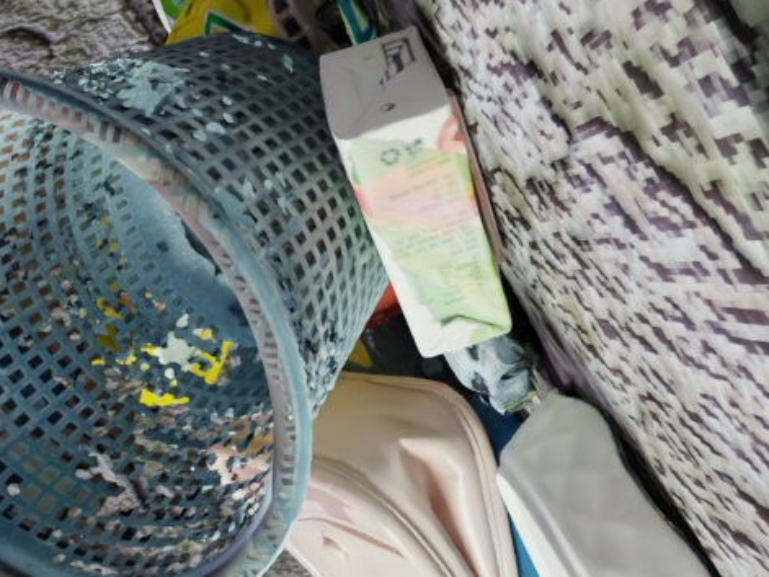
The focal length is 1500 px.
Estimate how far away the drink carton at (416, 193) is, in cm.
56.3
